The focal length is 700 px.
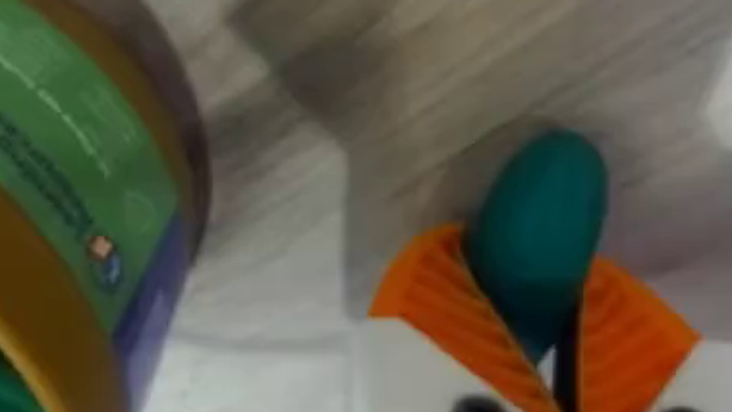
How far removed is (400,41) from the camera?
0.180m

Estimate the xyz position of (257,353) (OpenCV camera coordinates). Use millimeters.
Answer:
(-36, 48, 227)

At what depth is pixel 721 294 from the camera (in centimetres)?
19.9

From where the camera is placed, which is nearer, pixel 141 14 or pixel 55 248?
pixel 55 248

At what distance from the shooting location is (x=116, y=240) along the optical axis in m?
0.140

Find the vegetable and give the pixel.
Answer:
[535,233]

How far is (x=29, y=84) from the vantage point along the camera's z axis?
5.31 inches

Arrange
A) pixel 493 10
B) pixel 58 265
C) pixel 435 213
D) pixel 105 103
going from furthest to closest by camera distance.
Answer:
pixel 435 213
pixel 493 10
pixel 105 103
pixel 58 265

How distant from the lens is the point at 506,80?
0.181m

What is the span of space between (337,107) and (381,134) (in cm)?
1.4

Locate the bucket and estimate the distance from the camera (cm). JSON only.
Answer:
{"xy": [8, 279], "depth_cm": 11.0}

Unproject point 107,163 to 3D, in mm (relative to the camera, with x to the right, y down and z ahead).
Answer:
(-53, -9, 144)

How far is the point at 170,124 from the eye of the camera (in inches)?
7.11

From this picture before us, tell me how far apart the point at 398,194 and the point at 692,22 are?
8.1cm

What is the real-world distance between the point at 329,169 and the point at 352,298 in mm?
43

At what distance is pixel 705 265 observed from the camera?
0.642ft

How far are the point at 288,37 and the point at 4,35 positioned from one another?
68mm

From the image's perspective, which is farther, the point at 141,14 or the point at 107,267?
the point at 141,14

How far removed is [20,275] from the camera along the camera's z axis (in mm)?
112
